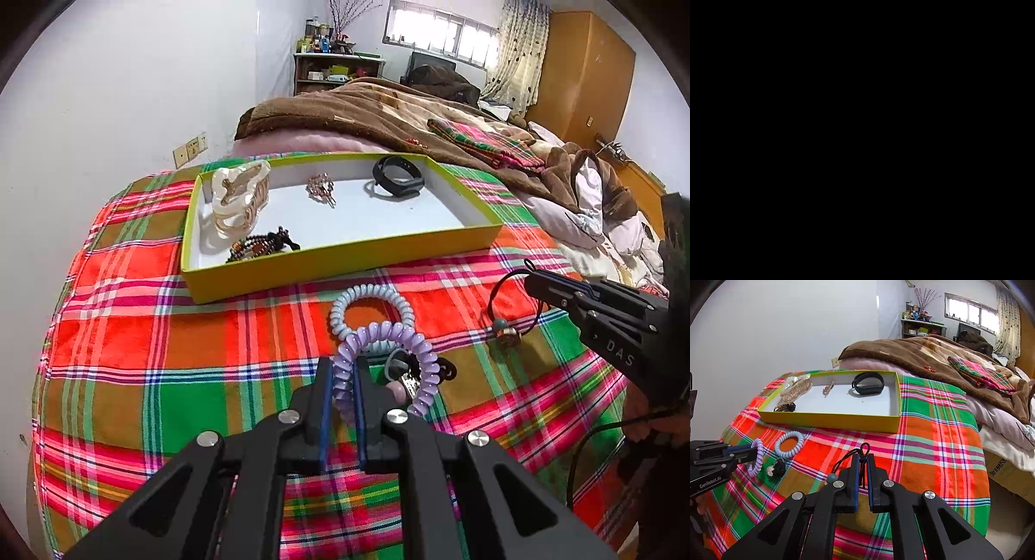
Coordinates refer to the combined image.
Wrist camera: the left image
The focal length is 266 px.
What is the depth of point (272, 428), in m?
0.069
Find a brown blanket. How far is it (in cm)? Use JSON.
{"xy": [366, 116], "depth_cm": 49.0}
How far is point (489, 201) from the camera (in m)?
0.318
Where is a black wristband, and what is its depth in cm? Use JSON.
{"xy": [399, 174], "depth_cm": 30.8}
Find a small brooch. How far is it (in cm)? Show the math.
Pixel: (322, 187)
Edge pixels: (307, 193), (334, 190)
Span in the image = sqrt((334 - 307)**2 + (193 - 190)**2) = 27 px
True span ~ 2.8 cm
Depth = focal length * true span / span in the image = 266 * 2.8 / 27 = 27.6 cm
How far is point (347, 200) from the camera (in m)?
0.262
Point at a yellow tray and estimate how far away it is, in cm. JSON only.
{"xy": [345, 261], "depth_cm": 18.5}
